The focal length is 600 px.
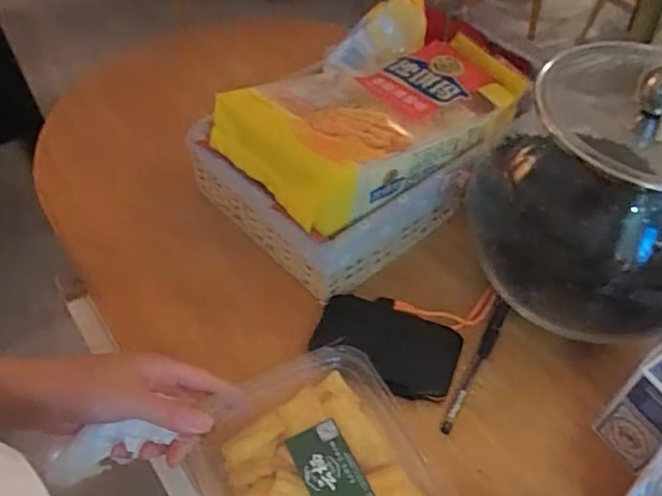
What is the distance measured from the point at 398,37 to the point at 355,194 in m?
0.238

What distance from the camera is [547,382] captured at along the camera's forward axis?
0.500 m

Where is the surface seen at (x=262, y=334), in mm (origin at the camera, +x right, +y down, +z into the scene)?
(-60, 77, 535)

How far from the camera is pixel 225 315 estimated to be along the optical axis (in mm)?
551

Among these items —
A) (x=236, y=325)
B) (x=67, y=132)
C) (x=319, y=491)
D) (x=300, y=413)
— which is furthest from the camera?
(x=67, y=132)

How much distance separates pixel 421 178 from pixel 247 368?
0.228m

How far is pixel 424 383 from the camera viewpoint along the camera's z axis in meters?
0.492

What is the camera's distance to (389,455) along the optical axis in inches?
17.20

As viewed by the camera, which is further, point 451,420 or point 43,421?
point 451,420

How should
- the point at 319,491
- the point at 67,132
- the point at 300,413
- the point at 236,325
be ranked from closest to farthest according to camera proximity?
the point at 319,491 → the point at 300,413 → the point at 236,325 → the point at 67,132

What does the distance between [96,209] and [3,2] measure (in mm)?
2232

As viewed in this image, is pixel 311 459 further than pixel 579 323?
No

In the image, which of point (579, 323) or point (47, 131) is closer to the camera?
point (579, 323)

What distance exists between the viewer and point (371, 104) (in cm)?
56.1

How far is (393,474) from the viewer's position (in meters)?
0.421

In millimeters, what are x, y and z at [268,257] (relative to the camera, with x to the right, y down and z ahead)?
(-59, 10, 591)

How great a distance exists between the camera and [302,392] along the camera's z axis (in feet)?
1.520

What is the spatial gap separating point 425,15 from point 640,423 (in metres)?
0.448

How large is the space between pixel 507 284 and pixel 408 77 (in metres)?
0.230

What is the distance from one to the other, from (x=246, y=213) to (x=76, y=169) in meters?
0.198

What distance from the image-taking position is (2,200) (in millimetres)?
1651

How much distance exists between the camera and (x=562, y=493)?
43.8 centimetres

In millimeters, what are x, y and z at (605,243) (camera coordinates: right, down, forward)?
(211, -4, 444)
